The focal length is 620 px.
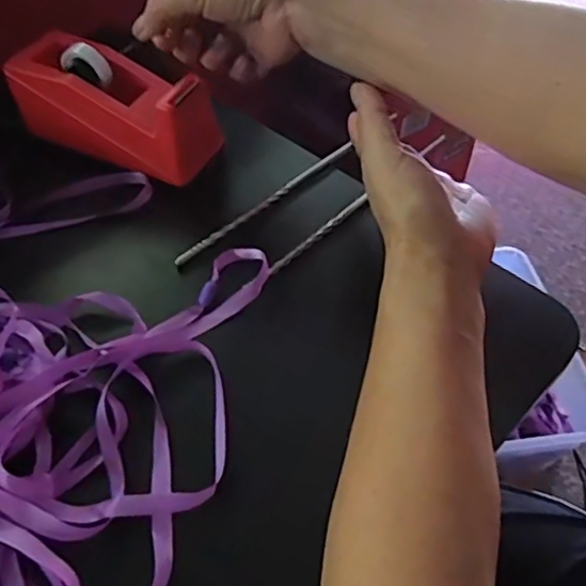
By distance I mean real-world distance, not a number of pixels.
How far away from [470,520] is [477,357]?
0.084 metres

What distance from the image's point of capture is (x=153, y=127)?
42.4 centimetres

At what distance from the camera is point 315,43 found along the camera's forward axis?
36.5 cm

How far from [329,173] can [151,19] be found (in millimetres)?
162

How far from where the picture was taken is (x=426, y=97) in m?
0.349

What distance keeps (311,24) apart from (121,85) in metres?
0.164

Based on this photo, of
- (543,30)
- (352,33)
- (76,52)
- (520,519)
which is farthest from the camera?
(520,519)

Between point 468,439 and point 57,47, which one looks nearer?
point 468,439

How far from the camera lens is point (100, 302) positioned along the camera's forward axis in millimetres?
377

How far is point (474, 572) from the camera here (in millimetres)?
239

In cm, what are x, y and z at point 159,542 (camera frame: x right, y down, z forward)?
(-6.3, 11.7, 28.9)

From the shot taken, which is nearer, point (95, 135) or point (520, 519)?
point (95, 135)

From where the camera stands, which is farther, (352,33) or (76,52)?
(76,52)

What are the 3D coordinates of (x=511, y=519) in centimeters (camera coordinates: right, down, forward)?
(18.5, 19.1, 52.5)

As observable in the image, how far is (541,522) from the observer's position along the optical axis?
0.523m

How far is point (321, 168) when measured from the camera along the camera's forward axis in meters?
0.460

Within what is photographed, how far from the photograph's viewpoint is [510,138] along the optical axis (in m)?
0.332

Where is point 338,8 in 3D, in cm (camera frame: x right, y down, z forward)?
(2.5, -15.9, 34.4)

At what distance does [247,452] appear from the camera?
32.5 cm

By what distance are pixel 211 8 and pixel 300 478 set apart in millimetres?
276

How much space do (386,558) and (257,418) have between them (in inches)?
4.86

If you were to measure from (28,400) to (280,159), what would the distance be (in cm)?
27.1

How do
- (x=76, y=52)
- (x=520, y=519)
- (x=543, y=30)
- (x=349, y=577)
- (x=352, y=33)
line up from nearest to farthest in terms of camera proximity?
(x=349, y=577), (x=543, y=30), (x=352, y=33), (x=76, y=52), (x=520, y=519)
